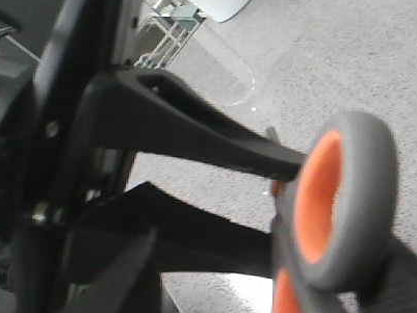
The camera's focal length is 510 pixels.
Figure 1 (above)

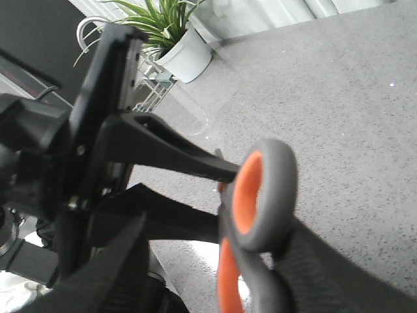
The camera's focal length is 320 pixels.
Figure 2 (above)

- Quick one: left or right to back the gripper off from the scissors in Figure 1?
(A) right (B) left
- B
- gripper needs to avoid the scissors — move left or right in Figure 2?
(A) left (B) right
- A
